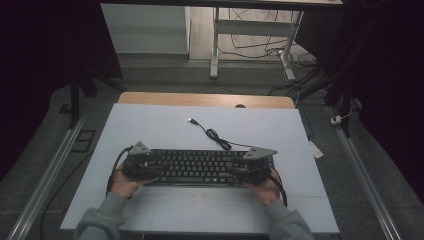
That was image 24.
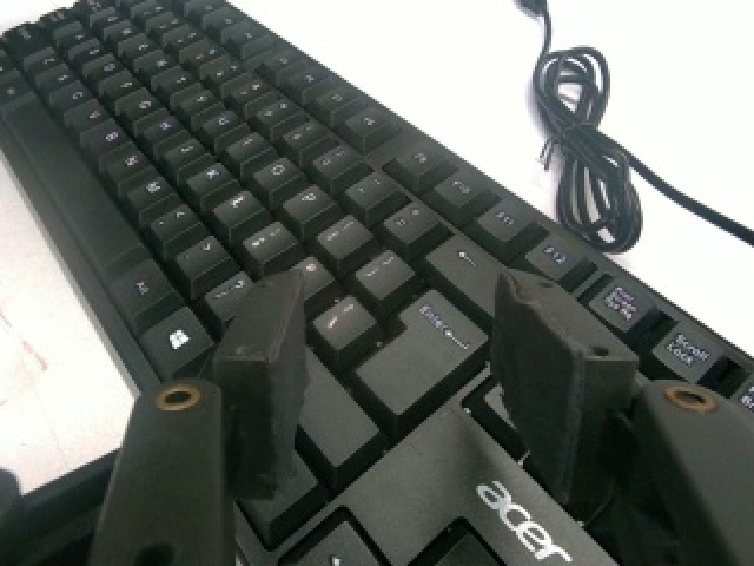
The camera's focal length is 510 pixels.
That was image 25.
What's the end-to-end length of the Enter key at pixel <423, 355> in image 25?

3.5 cm

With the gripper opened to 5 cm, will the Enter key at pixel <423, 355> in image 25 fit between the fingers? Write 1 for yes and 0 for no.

1

